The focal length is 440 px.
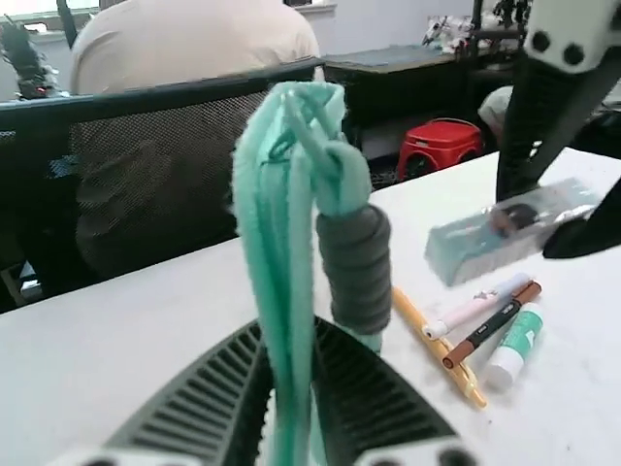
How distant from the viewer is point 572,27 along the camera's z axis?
0.125 m

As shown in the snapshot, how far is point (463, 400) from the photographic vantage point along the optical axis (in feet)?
0.952

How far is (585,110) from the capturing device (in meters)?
0.152

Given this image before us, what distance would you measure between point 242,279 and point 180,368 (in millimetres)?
124

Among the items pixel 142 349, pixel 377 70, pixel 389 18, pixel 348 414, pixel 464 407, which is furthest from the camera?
pixel 389 18

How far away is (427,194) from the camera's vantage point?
586 millimetres

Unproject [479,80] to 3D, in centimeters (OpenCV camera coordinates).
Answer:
(74.6, -68.3, 194.9)

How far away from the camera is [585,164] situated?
62.3 centimetres

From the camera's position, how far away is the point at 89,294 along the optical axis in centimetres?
45.4

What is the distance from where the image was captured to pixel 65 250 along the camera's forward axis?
666mm

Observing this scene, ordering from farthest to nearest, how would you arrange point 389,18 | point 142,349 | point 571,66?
point 389,18 > point 142,349 > point 571,66

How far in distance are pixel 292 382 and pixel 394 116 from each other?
7.704 feet

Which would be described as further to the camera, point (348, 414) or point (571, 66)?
point (571, 66)

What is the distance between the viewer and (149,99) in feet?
1.689

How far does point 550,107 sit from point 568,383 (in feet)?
0.736

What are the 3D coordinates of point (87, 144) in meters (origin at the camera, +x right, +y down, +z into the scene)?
(-0.276, -0.111, 0.543)

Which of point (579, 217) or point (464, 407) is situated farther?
point (464, 407)

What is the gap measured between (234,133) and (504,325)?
1.524ft

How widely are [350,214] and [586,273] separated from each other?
1.255ft

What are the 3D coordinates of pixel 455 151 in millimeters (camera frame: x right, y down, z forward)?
(609, -348, 1854)

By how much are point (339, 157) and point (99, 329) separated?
0.378 metres

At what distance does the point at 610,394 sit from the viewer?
0.922 ft

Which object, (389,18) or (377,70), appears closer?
(377,70)
